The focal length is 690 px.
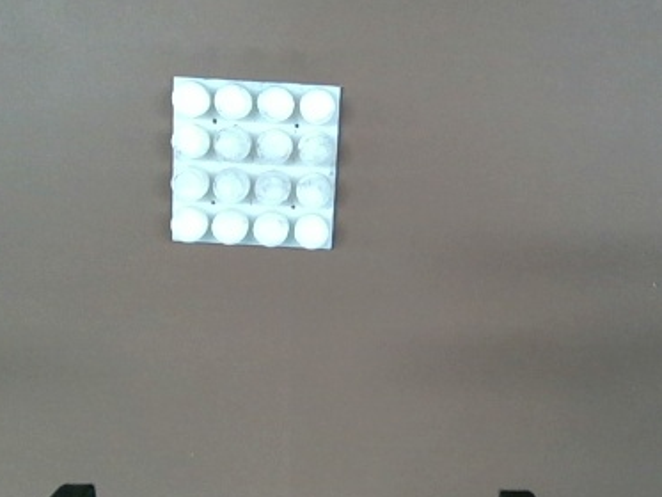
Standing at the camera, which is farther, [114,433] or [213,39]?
[114,433]

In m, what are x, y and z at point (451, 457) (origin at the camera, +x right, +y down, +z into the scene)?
(0.106, 0.182, 0.596)

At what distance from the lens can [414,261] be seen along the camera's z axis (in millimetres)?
561

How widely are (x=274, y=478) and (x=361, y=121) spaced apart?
316 mm

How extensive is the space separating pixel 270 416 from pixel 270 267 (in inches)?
5.17

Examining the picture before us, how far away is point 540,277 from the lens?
1.845 ft

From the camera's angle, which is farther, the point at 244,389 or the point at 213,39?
the point at 244,389

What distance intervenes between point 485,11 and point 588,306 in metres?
0.25

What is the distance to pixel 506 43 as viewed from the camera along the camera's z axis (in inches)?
20.67

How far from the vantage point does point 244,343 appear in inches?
22.67

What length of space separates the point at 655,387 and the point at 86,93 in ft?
1.74

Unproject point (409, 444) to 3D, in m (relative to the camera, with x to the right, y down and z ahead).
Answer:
(0.068, 0.171, 0.594)

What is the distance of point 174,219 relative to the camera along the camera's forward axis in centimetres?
54.8

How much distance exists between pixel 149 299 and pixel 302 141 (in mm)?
182

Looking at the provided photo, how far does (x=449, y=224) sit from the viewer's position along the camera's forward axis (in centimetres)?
55.4

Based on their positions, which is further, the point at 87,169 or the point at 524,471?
the point at 524,471

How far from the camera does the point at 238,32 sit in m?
0.53

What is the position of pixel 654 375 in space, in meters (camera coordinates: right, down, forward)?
(0.277, 0.109, 0.579)

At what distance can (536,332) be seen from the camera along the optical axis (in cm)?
57.2

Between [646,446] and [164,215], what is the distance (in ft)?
1.51

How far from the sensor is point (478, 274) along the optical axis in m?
0.56
